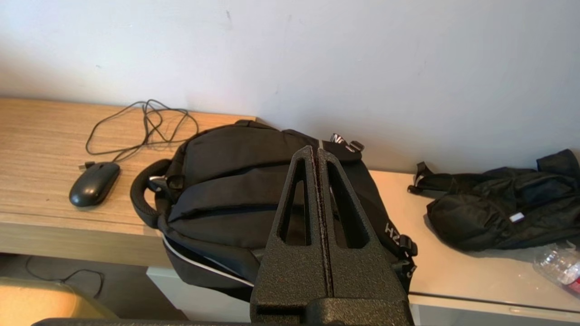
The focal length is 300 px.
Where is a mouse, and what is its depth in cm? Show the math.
Location: (94, 184)
Endpoints: (77, 207), (110, 162)
Size in pixels = sqrt((110 - 77)**2 + (207 - 162)**2) = 56 px
True size ~ 10.8 cm
Depth = focal length * true size / size in pixels = 300 * 10.8 / 56 = 57.9 cm
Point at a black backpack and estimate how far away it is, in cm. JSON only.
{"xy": [254, 190], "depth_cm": 45.5}
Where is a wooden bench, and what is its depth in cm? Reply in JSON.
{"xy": [31, 135], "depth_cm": 72.2}
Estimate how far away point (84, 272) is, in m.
1.349
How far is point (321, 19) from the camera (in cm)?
57.5
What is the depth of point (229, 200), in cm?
43.9
